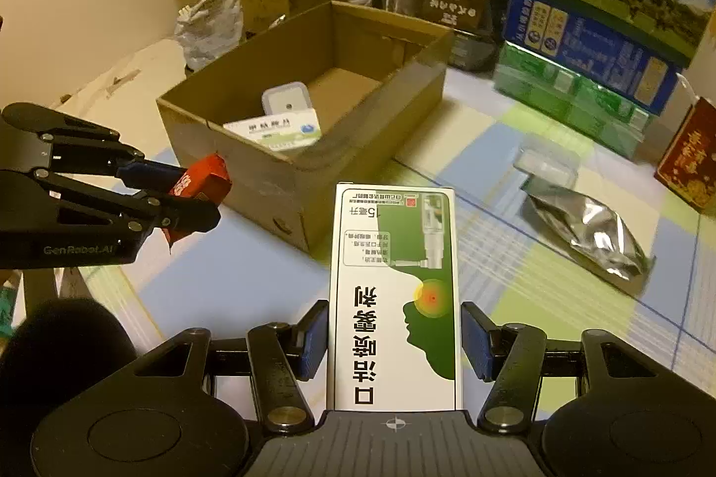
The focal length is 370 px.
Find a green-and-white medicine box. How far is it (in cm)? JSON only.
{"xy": [394, 294], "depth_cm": 14.1}
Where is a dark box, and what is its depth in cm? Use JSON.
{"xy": [453, 7], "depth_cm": 53.5}
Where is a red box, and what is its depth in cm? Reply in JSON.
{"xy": [703, 153], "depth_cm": 38.6}
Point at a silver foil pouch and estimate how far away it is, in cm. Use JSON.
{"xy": [589, 235], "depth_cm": 37.4}
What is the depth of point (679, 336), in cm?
32.3
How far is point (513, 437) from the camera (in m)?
0.050
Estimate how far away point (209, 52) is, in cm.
103.7
